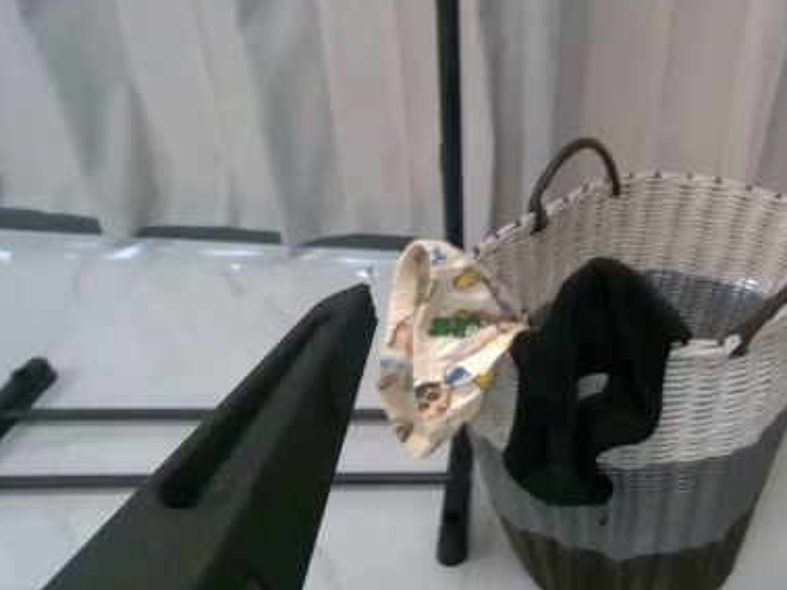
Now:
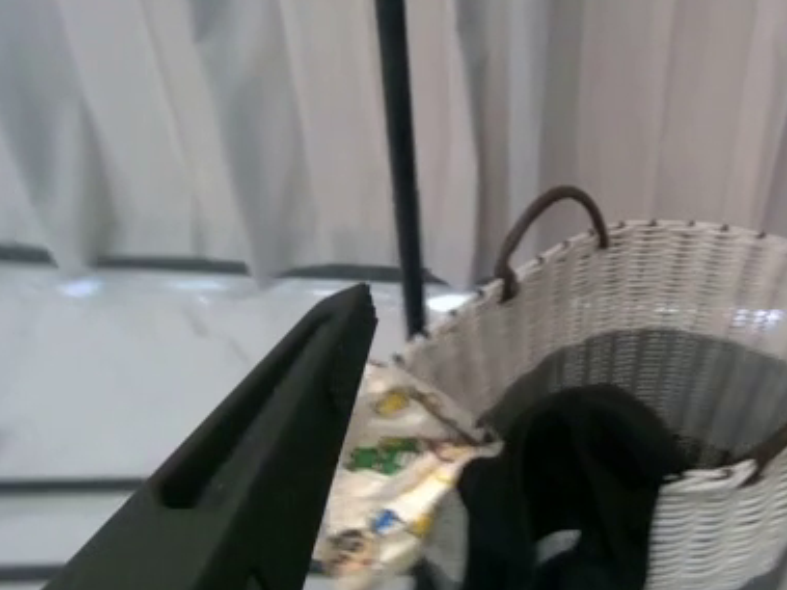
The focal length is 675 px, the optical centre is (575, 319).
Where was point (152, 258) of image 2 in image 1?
[189, 229]
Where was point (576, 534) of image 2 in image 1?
[605, 378]
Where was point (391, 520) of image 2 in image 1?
[462, 374]
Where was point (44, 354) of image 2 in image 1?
[99, 309]
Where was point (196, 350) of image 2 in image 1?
[237, 307]
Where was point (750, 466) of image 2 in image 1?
[737, 339]
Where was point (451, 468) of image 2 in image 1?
[507, 336]
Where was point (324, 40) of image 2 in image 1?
[356, 27]
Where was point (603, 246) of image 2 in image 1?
[615, 193]
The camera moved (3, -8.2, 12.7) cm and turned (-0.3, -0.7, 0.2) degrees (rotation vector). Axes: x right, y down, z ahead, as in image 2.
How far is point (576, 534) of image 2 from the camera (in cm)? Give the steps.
In image 1: (605, 378)
Lens distortion: small
With the camera's turn undone = (605, 378) rotated by (0.3, 0.7, -0.2) degrees = (613, 374)
Shift in y = 374 - 534 = -160 px
Pixels from centre = 374 - 319 = 55 px
Depth = (focal length × move down - pixels from centre × move ahead) / shift = (675 × (-8.2) - 55 × 12.7) / (-160) = (-5535 - 698.5) / (-160) = -6233.5 / (-160) = 39.0 cm
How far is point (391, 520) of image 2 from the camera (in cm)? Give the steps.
In image 1: (462, 374)
Lens distortion: small
With the camera's turn undone = (462, 374) rotated by (0.3, 0.7, -0.2) degrees = (471, 371)
Shift in y = 371 - 520 = -149 px
Pixels from centre = 371 - 319 = 52 px
Depth = (focal length × move down - pixels from centre × move ahead) / shift = (675 × (-8.2) - 52 × 12.7) / (-149) = (-5535 - 660.4) / (-149) = -6195.4 / (-149) = 41.6 cm
